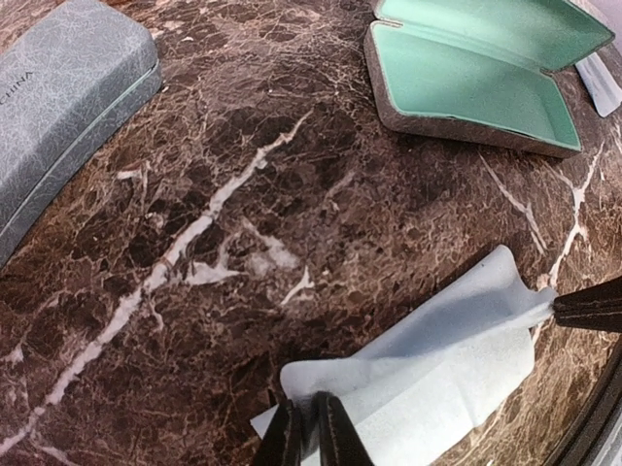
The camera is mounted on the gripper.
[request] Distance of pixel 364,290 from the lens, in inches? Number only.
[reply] 5.3
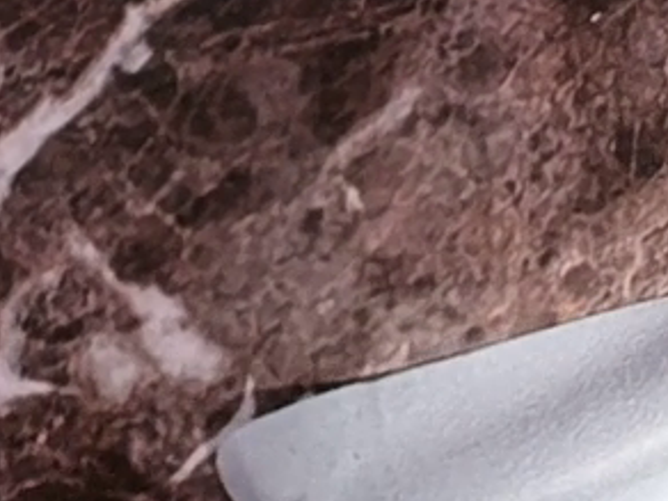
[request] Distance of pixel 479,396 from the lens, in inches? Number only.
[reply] 4.4
